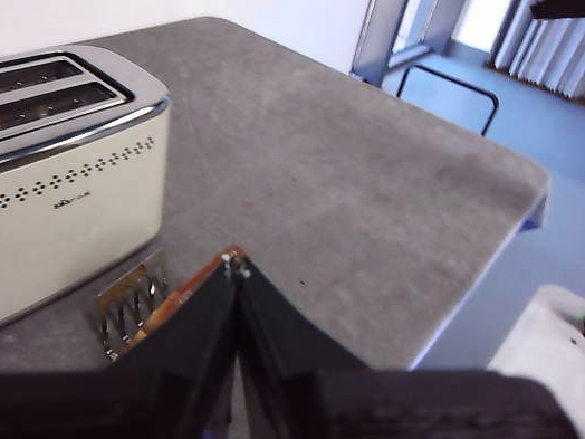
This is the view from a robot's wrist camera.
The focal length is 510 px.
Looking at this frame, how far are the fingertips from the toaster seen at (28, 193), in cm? about 28.7 cm
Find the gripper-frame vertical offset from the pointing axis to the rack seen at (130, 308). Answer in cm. down by 21.8 cm
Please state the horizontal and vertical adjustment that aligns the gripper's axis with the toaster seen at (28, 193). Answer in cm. left by 15.3 cm and down by 7.5 cm
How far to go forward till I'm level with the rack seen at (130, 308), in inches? about 11.4 in
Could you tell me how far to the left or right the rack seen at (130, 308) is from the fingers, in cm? left by 10.0 cm
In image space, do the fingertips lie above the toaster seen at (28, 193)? no
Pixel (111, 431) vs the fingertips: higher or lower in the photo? lower
